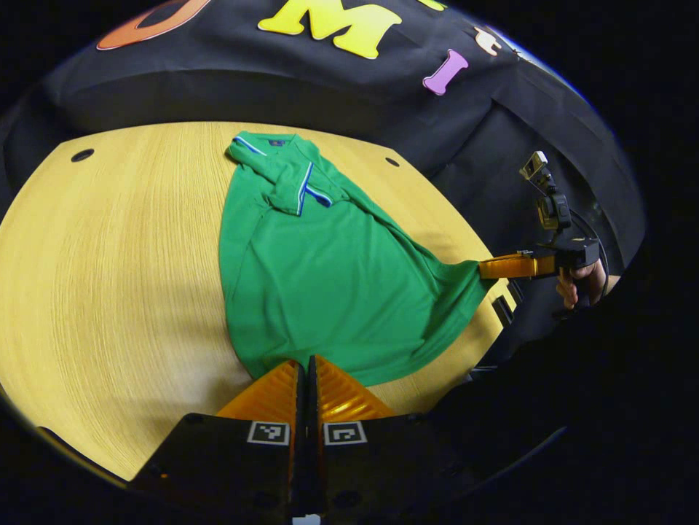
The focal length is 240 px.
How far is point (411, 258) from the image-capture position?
1.181ft

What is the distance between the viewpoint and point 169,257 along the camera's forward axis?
18.6 cm

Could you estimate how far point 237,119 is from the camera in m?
0.440

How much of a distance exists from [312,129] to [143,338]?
69.9 centimetres

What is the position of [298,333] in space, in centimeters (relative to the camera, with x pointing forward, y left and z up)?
(20.6, 4.7, -7.6)

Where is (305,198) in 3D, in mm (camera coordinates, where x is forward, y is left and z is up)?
(334, 64, 110)

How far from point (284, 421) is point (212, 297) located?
0.524 feet

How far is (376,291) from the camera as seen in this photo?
285 millimetres

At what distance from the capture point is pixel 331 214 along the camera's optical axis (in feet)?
1.116

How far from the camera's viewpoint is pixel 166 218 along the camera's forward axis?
8.27 inches

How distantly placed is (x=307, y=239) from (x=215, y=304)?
0.145m

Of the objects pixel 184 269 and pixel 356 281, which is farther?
pixel 356 281

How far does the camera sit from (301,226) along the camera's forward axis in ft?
0.966

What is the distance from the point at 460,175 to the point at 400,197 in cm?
63.7

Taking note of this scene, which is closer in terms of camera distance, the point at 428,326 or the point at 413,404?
the point at 413,404

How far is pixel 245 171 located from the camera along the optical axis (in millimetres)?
316

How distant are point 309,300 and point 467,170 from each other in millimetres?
1029

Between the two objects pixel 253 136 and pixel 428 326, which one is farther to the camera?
pixel 253 136

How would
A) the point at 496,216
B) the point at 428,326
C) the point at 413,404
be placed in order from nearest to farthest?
the point at 413,404
the point at 428,326
the point at 496,216

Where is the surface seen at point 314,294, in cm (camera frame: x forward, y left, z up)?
(24.1, 3.7, -3.9)

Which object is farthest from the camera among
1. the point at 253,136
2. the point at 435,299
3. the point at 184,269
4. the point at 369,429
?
the point at 253,136

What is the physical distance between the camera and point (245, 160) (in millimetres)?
320

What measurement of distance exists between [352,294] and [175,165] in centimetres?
35.7
